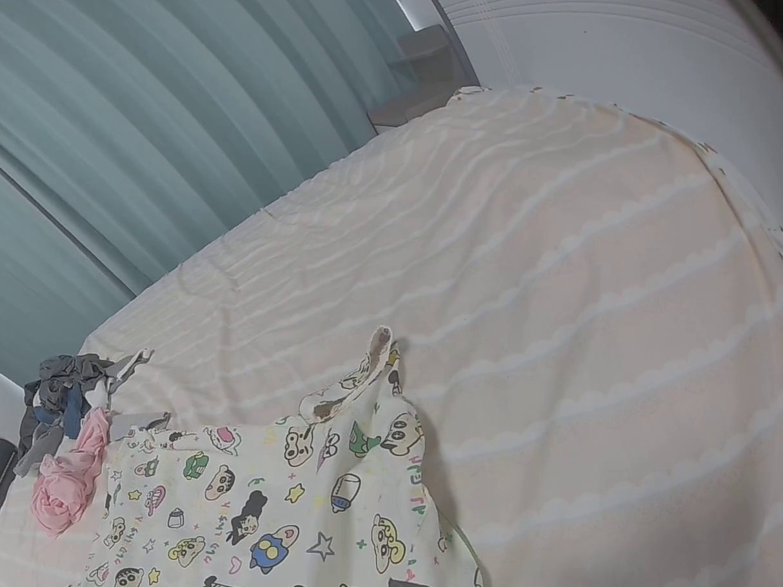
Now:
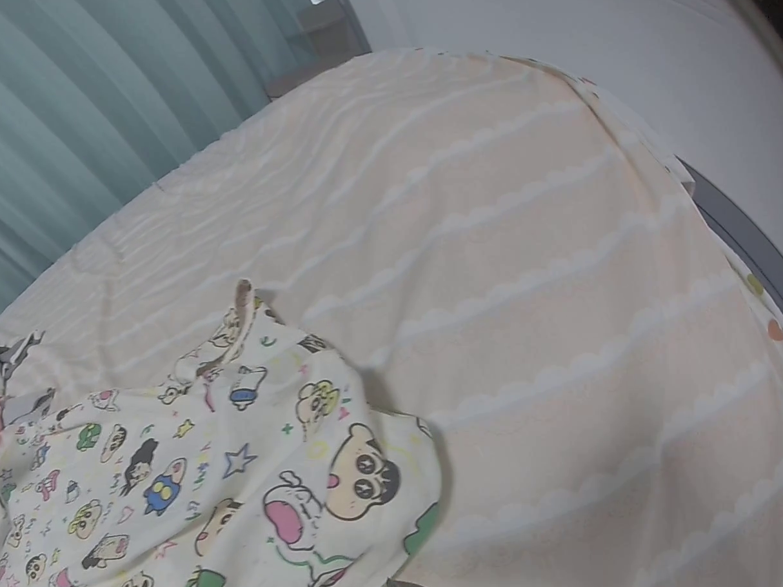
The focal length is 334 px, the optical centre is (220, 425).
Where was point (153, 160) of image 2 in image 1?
[259, 186]
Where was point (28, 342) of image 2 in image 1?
[136, 359]
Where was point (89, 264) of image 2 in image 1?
[200, 288]
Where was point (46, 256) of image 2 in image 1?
[147, 274]
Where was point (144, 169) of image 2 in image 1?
[251, 195]
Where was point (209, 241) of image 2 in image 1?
[339, 280]
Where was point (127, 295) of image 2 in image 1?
[249, 327]
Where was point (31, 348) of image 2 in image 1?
[139, 366]
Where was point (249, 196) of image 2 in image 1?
[379, 236]
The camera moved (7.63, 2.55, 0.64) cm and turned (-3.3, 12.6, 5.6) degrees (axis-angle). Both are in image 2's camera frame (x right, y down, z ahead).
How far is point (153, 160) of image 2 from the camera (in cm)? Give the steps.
Match in image 1: (259, 186)
Lens distortion: too large to triangulate
Estimated depth ≈ 115.3 cm
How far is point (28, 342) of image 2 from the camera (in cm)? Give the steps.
Match in image 1: (136, 359)
Lens distortion: too large to triangulate
Estimated depth ≈ 80.5 cm
